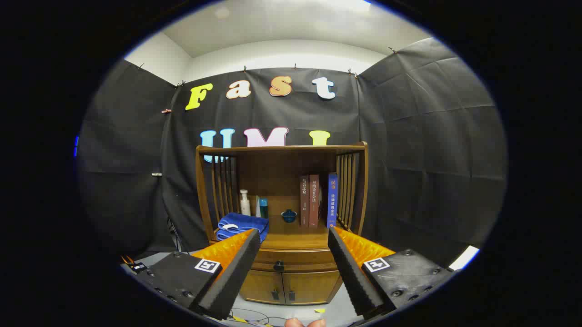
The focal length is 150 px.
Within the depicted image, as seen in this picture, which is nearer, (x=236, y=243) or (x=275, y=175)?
(x=236, y=243)

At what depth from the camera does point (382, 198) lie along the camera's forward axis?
916 mm

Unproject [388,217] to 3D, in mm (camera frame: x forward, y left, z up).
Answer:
(840, -649, -382)

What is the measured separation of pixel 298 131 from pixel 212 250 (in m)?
1.095

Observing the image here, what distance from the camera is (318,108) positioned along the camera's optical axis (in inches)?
43.64

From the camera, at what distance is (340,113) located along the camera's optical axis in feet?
3.658

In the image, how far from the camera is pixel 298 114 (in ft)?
3.611

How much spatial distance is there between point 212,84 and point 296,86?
825mm

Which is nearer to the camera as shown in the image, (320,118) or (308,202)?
(308,202)

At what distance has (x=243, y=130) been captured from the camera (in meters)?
1.081

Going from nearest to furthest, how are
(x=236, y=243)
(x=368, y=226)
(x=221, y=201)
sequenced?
(x=236, y=243) < (x=221, y=201) < (x=368, y=226)

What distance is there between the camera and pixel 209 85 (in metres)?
1.033

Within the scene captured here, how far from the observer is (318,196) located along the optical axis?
0.603 m

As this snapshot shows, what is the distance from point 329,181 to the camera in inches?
22.85

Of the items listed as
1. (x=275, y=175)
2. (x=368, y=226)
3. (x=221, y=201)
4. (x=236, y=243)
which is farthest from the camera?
(x=368, y=226)

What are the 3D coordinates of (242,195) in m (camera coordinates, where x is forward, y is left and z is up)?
(0.648, 0.241, -0.135)

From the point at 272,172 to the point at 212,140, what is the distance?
0.686m

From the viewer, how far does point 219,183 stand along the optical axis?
0.570 m

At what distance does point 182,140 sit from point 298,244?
4.262ft

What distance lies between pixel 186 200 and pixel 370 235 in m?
1.630

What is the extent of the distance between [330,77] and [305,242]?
1492 mm

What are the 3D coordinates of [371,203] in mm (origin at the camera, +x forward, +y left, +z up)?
(999, -579, -293)

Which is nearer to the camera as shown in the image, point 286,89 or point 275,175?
point 275,175
